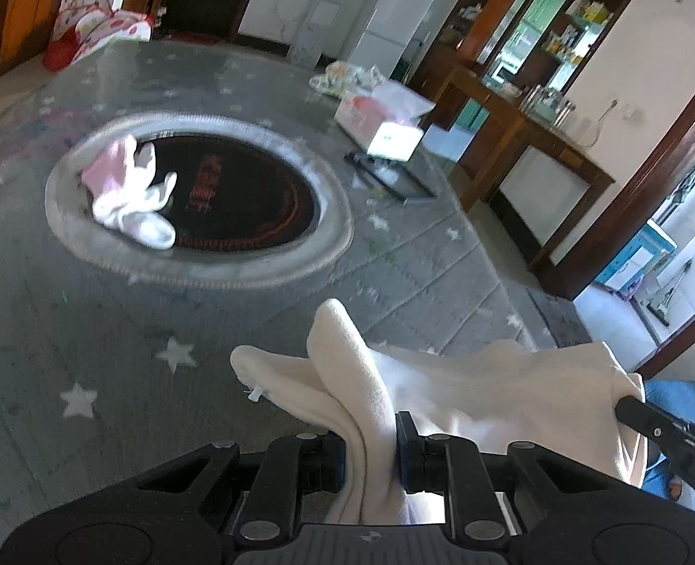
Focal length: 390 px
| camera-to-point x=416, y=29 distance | 325.4 cm |
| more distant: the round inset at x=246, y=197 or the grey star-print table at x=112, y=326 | the round inset |
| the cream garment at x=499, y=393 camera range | 21.5 cm |
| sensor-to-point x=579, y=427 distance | 19.6 cm |
